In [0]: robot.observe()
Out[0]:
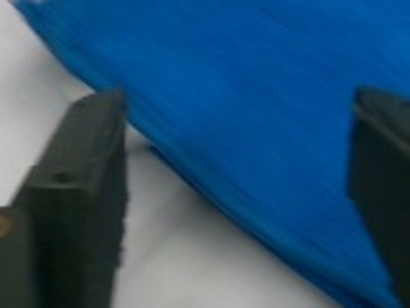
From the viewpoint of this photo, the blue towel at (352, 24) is 17.4 centimetres away.
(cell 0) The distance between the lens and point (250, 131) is 15.4 centimetres.
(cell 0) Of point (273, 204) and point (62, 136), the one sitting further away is point (273, 204).
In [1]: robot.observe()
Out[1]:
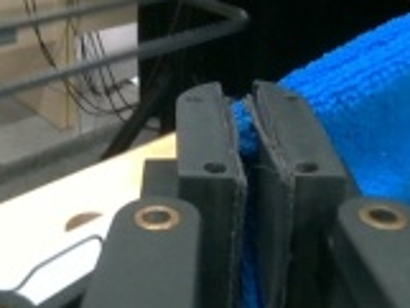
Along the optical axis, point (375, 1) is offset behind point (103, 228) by 78.8 centimetres.
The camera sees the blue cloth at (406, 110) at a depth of 15.0 centimetres.
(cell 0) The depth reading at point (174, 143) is 14.9 centimetres.
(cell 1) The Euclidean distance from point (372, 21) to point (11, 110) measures 123.2 centimetres.
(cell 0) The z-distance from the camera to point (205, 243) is 15.0 centimetres.
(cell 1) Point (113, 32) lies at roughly 185.9 centimetres from the camera.
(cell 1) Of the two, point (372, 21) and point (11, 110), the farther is point (11, 110).
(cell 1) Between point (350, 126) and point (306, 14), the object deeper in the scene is point (306, 14).
